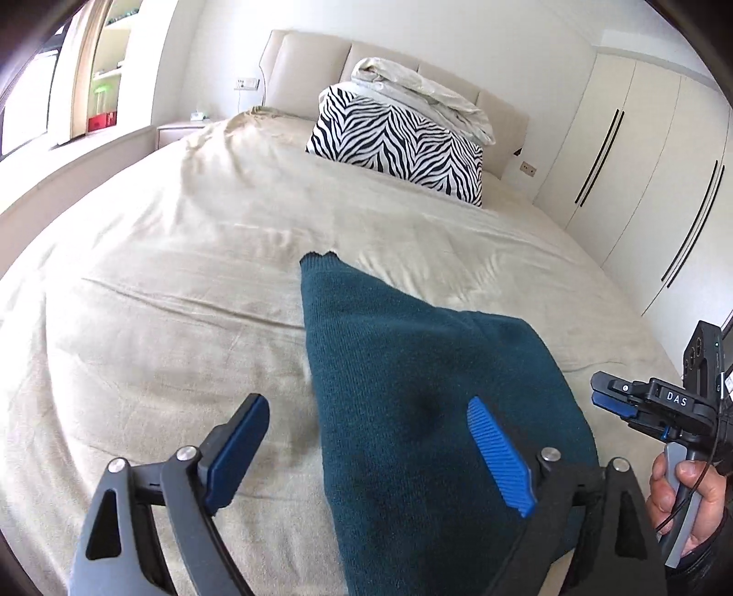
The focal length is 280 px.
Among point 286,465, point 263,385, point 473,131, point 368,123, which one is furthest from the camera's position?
point 473,131

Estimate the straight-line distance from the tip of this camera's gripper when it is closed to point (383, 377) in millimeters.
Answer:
38

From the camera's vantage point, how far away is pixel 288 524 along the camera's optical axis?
12.4 cm

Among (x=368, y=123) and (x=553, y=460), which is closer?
(x=553, y=460)

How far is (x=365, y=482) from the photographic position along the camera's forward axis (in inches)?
4.98

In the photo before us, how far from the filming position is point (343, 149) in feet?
2.398

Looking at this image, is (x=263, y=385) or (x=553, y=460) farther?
(x=263, y=385)

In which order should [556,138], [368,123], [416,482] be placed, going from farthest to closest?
1. [556,138]
2. [368,123]
3. [416,482]

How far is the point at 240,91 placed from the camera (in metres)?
1.298

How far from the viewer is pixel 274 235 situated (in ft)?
1.055

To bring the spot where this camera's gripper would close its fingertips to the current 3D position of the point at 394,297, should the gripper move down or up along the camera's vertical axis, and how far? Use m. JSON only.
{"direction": "up", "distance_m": 0.052}

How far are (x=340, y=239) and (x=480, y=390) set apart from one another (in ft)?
0.888

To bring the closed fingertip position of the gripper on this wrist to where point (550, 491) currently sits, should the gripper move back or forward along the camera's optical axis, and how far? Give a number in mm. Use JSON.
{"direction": "back", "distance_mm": 78}

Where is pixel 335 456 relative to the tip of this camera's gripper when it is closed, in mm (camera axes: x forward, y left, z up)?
(9, 17, -41)

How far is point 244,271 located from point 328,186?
0.331 meters

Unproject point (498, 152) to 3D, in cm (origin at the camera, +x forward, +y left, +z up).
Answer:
(168.2, -99.1, 124.3)

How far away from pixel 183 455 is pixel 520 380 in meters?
0.240

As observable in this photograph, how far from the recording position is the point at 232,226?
0.307 meters

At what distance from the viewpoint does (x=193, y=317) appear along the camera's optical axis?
0.200m

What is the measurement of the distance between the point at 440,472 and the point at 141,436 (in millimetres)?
182

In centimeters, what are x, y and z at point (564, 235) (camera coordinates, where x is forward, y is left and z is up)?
(105.0, -93.2, 38.6)

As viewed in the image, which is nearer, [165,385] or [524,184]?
[165,385]

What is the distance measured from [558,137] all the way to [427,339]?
8.849 ft

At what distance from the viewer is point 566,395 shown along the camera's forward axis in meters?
0.205

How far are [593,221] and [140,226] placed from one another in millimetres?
2446

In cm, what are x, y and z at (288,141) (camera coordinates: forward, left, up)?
(77.2, 26.0, 58.0)

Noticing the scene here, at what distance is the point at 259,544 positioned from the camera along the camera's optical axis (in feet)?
0.358
